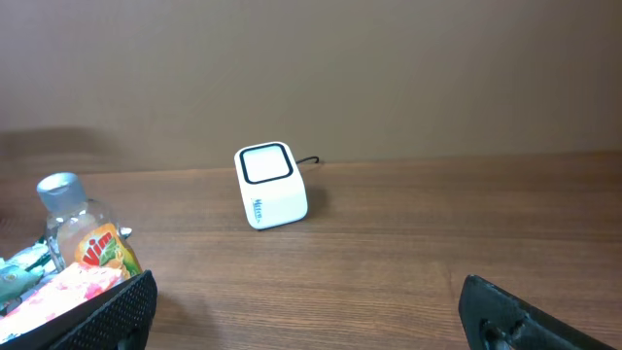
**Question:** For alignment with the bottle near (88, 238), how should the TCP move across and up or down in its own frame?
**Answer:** The sideways and vertical offset from the gripper's axis to the bottle near (88, 238) is 20.2 centimetres left and 10.1 centimetres down.

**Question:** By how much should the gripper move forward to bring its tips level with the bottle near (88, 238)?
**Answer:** Approx. 16.2 centimetres.

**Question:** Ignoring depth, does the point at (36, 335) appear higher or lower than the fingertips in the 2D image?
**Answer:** In the 2D image, the point at (36, 335) appears lower than the fingertips.

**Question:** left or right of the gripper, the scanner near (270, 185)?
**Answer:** The answer is left.

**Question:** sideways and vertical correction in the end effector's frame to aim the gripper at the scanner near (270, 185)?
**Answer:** It's 5.5 centimetres left and 12.8 centimetres down in the gripper's frame.

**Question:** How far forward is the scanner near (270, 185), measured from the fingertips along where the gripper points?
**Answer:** Around 32.6 centimetres to go.

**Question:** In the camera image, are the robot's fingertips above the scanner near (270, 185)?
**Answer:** No.

